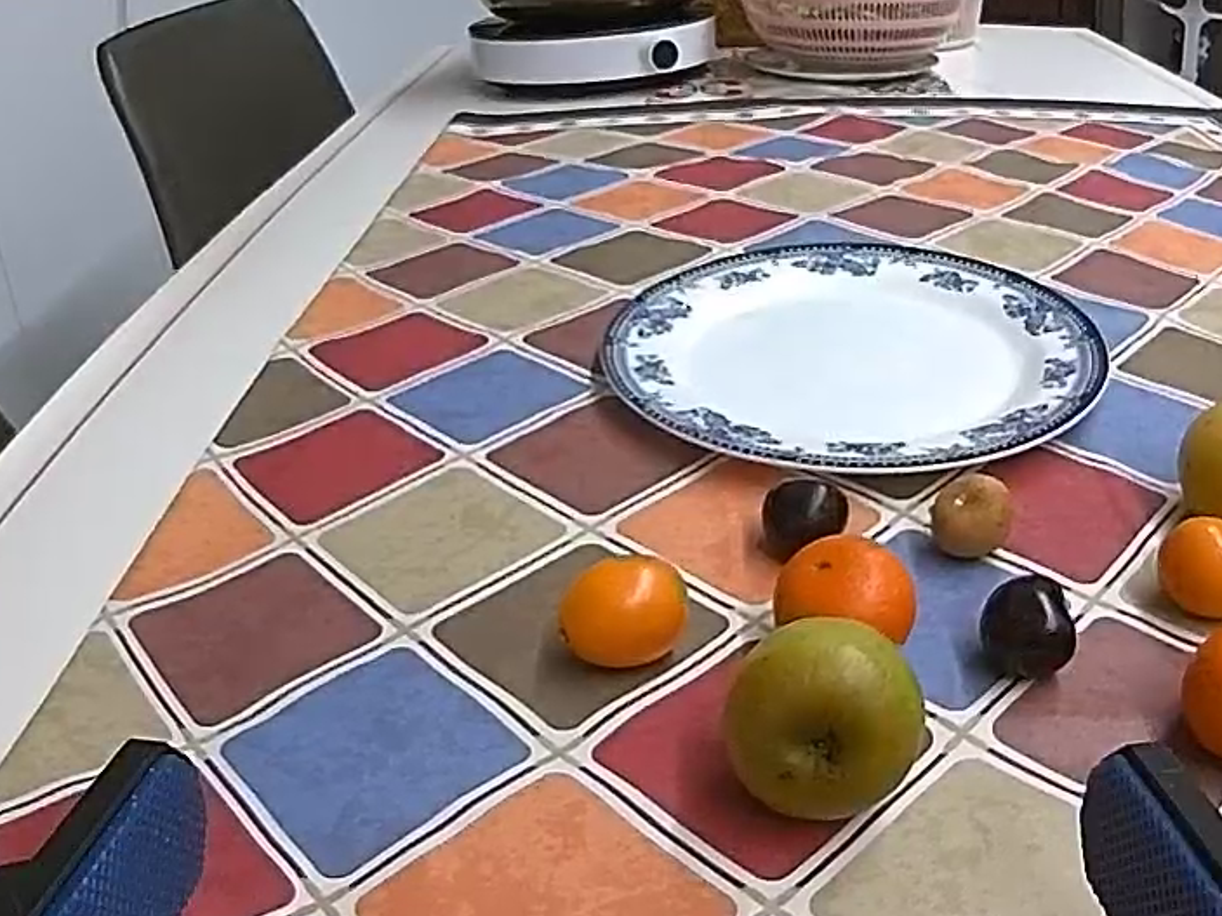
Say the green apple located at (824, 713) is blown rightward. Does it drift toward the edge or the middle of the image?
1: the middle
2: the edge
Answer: 2
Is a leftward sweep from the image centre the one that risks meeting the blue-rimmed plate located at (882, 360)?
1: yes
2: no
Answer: 2
